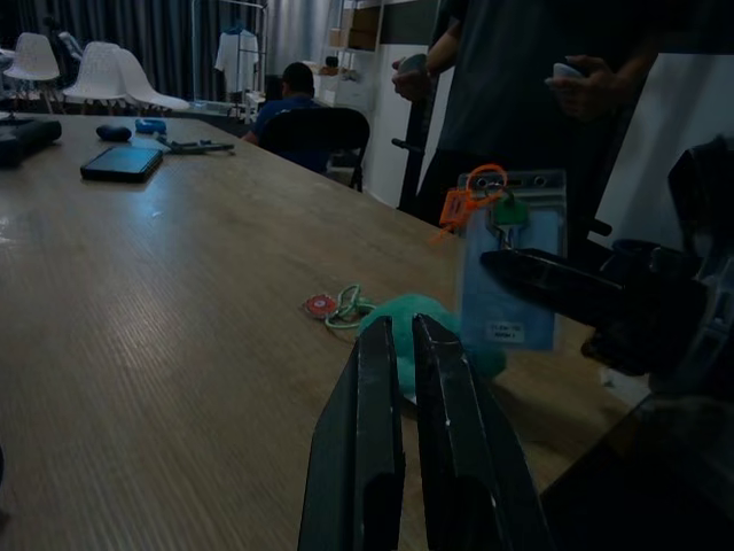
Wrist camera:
Operator: how far is pixel (593, 339) from the keys at pixel (509, 211) in real life
(in cm) Digits only.
Robot: 8.8
Operator: how far is pixel (64, 520) from pixel (598, 63) in real life
(in cm) Digits only.
Robot: 104.8
Operator: how far is pixel (529, 188) from pixel (137, 401) in real life
(in cm) Digits only.
Robot: 26.5
